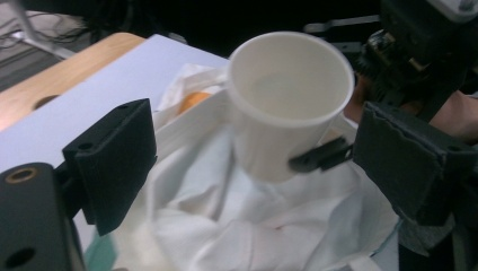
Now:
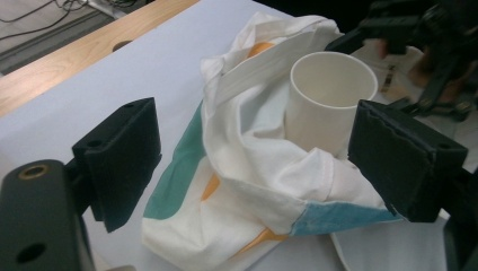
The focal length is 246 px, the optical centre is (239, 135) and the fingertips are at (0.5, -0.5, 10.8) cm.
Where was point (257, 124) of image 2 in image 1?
[183, 191]
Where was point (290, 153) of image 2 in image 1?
[205, 231]
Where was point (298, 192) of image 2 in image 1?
out of view
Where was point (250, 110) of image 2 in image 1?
[174, 175]
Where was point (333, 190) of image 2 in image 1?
[253, 265]
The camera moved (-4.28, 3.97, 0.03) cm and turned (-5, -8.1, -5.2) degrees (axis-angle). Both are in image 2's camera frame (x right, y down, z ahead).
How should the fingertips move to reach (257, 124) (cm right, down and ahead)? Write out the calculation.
In image 1: (183, 191)
Lens distortion: small
Without the rotation = (183, 191) rotated by (5, 8.1, 5.2) degrees = (216, 164)
Disparity in x = 216 - 257 = -41 px
Pixels from centre = 216 - 239 = -23 px
Depth = (focal length * move right - pixels from centre * move ahead) / disparity = (246 * (-4.28) - (-23) * 0.03) / (-41) = (-1052.88 - (-0.69)) / (-41) = -1052.19 / (-41) = 25.7 cm
Right of the camera = (x - centre x) * depth / focal length = (257 - 239) * 25.7 / 246 = 1.9 cm
Down from the camera = (y - centre y) * depth / focal length = (124 - 135) * 25.7 / 246 = -1.1 cm
From the fingertips = (right, down, depth) - fingertips = (1.9, -1.1, 25.7) - (0.5, -0.5, 10.8) = (1.4, -0.6, 14.9) cm
Between the fingers? no
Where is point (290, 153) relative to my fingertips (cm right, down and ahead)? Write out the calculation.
In image 1: (205, 231)
Lens distortion: small
Without the rotation = (205, 231) rotated by (5, 8.1, 5.2) degrees = (233, 204)
Disparity in x = 233 - 290 = -57 px
Pixels from centre = 233 - 239 = -6 px
Depth = (focal length * move right - pixels from centre * move ahead) / disparity = (246 * (-4.28) - (-6) * 0.03) / (-57) = (-1052.88 - (-0.18)) / (-57) = -1052.7 / (-57) = 18.5 cm
Right of the camera = (x - centre x) * depth / focal length = (290 - 239) * 18.5 / 246 = 3.8 cm
Down from the camera = (y - centre y) * depth / focal length = (153 - 135) * 18.5 / 246 = 1.4 cm
From the fingertips = (right, down, depth) - fingertips = (3.8, 1.4, 18.5) - (0.5, -0.5, 10.8) = (3.3, 1.9, 7.7) cm
Between the fingers? no
